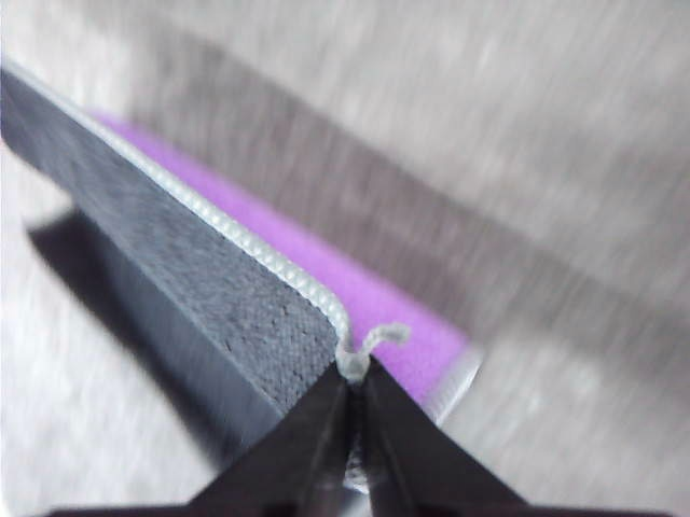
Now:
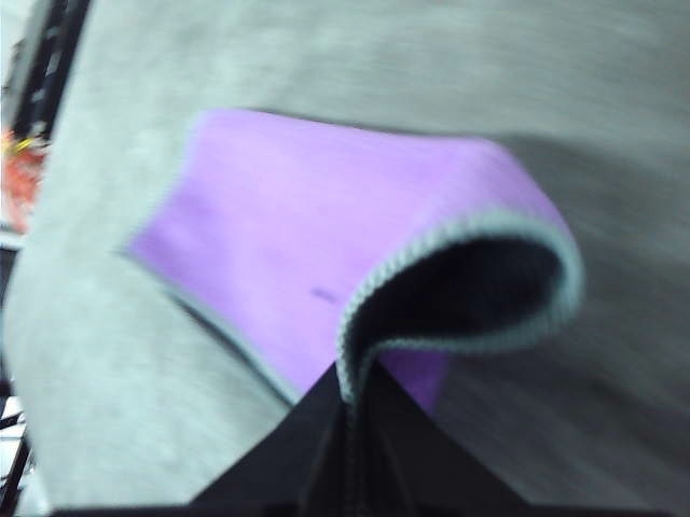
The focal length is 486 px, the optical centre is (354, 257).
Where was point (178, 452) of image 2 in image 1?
[74, 394]
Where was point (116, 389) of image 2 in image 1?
[4, 317]
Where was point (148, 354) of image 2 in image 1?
[36, 298]
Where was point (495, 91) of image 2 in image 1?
[352, 212]
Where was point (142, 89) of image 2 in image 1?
out of view
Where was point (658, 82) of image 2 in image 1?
[449, 270]
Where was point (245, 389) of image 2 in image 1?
[134, 364]
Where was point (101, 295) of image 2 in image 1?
out of view
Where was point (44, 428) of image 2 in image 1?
out of view
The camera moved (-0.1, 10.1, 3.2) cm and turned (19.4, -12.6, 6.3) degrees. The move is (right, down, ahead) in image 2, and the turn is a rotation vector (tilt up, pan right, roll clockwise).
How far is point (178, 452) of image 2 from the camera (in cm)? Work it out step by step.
Match in image 1: (74, 394)
Lens distortion: small
With the camera's turn undone = (74, 394) rotated by (-19.4, 12.6, -6.3) degrees = (194, 602)
Disparity in y = 602 - 452 = 150 px
Pixels from centre = 602 - 257 = 345 px
Depth = (focal length × move down - pixels from centre × move ahead) / disparity = (486 × 10.1 - 345 × 3.2) / 150 = (4908.6 - 1104) / 150 = 3804.6 / 150 = 25.4 cm
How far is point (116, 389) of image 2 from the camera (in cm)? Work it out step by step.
Match in image 1: (4, 317)
Lens distortion: small
With the camera's turn undone = (4, 317) rotated by (-19.4, 12.6, -6.3) degrees = (135, 513)
Disparity in y = 513 - 389 = 124 px
Pixels from centre = 513 - 257 = 256 px
Depth = (focal length × move down - pixels from centre × move ahead) / disparity = (486 × 10.1 - 256 × 3.2) / 124 = (4908.6 - 819.2) / 124 = 4089.4 / 124 = 33.0 cm
